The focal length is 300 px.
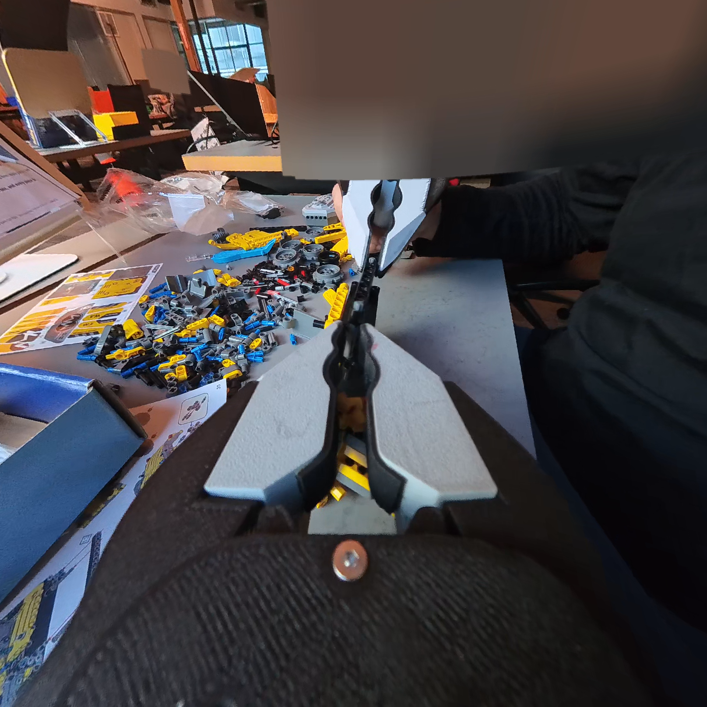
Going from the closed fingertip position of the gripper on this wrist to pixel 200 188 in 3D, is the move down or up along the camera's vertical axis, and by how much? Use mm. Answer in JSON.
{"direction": "up", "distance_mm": 312}

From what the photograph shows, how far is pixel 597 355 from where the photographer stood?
242mm

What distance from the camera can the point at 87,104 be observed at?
153.4 centimetres

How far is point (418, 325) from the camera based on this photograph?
0.999 ft

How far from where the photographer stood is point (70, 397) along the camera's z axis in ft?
0.596

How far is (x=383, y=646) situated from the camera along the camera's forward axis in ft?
0.135

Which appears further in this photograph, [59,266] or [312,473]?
[59,266]

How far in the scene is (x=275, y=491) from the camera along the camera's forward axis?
0.064m

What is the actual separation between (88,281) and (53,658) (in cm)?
51.8

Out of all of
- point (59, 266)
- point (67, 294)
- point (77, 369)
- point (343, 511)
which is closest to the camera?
point (343, 511)

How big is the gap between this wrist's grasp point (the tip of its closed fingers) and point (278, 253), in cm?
31.5

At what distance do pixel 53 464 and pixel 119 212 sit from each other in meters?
0.444

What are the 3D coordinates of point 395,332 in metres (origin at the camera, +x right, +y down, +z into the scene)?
(0.042, -0.021, 0.297)

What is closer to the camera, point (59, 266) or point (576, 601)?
point (576, 601)

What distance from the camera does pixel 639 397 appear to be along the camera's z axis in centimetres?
20.3

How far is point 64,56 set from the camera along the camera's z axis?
135.5cm

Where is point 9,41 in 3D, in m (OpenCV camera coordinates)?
(-1.371, -1.244, 1.181)

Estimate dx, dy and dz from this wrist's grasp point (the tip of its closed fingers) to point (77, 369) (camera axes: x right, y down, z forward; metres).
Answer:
(-0.258, 0.030, 0.126)

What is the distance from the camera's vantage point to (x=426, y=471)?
0.224 feet

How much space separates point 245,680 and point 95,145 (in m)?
2.163

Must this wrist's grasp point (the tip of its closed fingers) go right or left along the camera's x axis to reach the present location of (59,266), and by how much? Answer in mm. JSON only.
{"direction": "left", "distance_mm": 448}

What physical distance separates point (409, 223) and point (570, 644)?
0.741ft

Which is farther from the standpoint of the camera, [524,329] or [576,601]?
[524,329]

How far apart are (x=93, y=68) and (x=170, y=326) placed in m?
7.518

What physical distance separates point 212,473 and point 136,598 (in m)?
0.023

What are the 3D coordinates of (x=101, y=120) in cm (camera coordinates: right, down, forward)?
(-148.6, -137.5, 174.9)

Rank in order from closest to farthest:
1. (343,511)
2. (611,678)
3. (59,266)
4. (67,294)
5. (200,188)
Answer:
(611,678) → (343,511) → (67,294) → (59,266) → (200,188)
